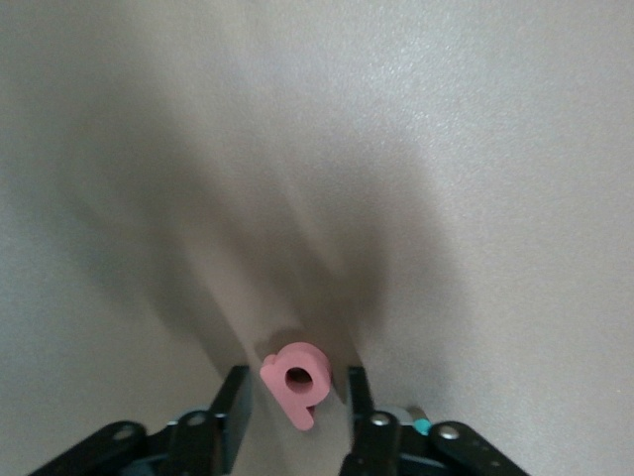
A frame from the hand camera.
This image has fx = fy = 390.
Query: Range to the surface at (251,144)? (in cm)
Result: 13.7
Query: What's the depth of the surface at (356,266) in this frame? (in cm)
Result: 14.4
Query: Does the gap between the lens and the surface at (234,166) exceed 7 centimetres?
Result: yep
